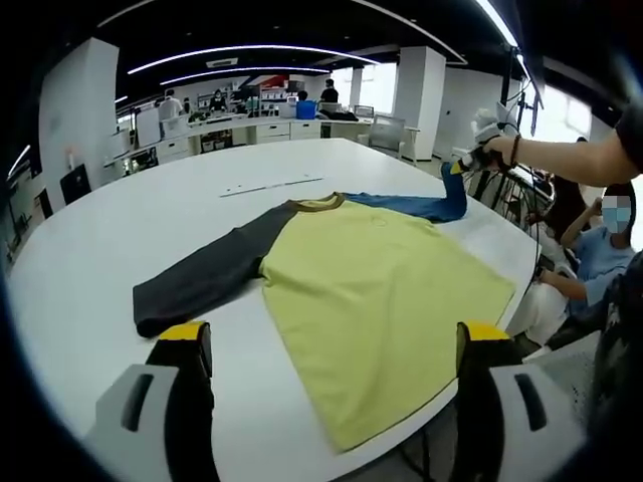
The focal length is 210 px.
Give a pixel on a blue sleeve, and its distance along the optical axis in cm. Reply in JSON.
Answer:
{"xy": [407, 205], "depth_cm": 47.6}

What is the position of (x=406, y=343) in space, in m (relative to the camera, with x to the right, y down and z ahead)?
(0.085, 0.120, 0.207)

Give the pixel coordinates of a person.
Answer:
[592,267]

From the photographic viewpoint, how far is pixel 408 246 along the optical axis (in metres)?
0.355

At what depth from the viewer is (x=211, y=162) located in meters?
0.730

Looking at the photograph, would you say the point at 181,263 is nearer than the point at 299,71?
Yes

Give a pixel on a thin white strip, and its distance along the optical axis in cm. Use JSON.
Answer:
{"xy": [270, 186], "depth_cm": 53.1}

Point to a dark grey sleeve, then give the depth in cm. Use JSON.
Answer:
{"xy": [205, 276], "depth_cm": 25.7}

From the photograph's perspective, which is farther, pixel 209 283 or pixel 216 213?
pixel 216 213

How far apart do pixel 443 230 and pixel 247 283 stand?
1.287 feet

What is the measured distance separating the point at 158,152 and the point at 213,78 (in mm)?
5074

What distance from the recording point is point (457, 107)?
3.636 m

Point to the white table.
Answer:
(121, 231)

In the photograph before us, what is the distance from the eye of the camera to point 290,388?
0.531ft

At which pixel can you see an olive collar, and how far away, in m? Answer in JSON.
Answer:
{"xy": [319, 204], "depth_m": 0.442}

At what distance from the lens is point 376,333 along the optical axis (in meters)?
0.219

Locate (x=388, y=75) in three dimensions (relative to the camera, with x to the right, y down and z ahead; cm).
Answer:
(149.6, -423.6, 422.3)

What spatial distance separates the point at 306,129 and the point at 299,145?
1544mm

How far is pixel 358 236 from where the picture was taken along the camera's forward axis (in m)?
0.363

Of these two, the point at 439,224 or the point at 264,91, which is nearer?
the point at 439,224

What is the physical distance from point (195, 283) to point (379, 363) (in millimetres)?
252

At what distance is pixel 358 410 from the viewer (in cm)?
14.6

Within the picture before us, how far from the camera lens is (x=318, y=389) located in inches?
6.42
